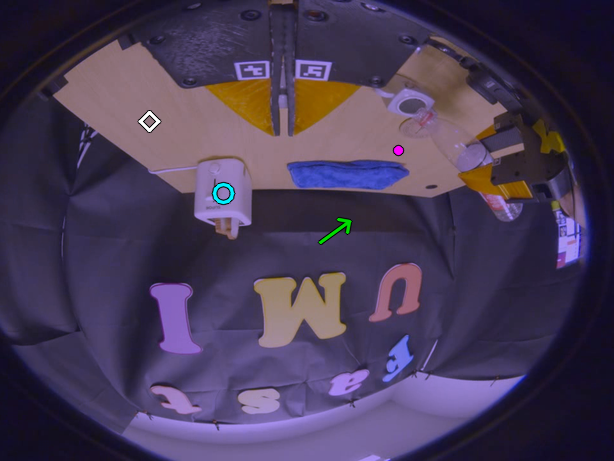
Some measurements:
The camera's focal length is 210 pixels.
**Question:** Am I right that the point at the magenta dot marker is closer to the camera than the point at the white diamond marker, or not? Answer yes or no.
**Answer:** no

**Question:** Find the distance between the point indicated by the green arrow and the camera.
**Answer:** about 0.808 m

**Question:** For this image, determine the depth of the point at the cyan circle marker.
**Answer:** about 0.445 m

